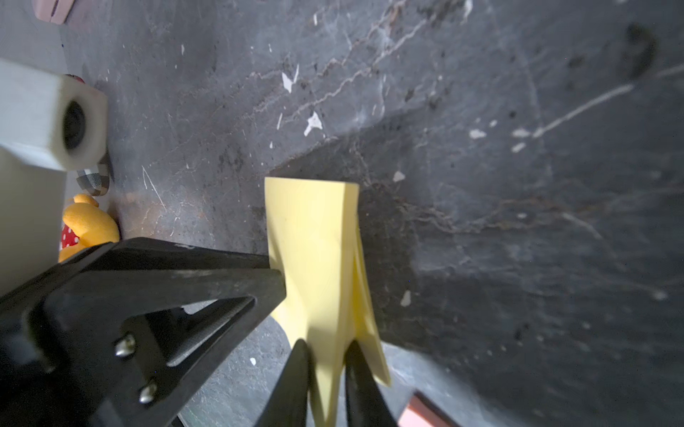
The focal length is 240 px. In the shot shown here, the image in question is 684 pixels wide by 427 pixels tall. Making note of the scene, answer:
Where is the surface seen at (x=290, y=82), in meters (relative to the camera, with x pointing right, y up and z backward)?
(-0.018, 0.059, -0.115)

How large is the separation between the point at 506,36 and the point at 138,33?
288mm

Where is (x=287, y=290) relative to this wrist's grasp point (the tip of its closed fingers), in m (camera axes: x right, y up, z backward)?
(-0.022, 0.014, -0.027)

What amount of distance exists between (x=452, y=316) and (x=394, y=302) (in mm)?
22

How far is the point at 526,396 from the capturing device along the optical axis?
77 millimetres

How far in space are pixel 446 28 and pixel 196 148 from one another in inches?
7.00

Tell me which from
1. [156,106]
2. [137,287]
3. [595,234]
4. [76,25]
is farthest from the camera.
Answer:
[76,25]

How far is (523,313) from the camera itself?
7.4 cm

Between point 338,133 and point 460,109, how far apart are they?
0.154 ft

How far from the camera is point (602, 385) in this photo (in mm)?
65

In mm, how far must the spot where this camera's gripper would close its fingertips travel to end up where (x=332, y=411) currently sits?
19

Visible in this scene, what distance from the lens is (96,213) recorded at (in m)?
0.369

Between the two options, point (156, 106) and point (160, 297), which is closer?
point (160, 297)

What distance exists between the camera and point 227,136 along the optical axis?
15.5 centimetres

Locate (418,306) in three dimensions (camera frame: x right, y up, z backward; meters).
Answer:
(0.035, -0.034, -0.095)

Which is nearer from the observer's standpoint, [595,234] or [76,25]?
[595,234]

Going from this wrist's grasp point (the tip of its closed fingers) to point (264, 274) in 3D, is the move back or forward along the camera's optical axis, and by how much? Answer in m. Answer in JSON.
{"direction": "forward", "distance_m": 0.021}

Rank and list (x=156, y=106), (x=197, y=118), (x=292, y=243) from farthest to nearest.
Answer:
(x=156, y=106) → (x=197, y=118) → (x=292, y=243)

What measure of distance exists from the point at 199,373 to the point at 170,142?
18.5 cm

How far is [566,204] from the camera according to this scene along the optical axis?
0.209 ft

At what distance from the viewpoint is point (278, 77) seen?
4.71 inches

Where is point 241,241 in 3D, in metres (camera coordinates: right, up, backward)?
(-0.061, -0.017, -0.166)

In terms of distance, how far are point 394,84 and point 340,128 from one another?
0.027 meters

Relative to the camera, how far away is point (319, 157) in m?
0.112

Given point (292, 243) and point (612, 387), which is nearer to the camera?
point (612, 387)

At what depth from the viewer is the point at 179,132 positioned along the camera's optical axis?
19.9cm

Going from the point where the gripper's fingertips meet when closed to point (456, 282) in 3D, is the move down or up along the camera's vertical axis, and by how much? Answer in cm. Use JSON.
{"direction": "up", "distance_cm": 2.8}
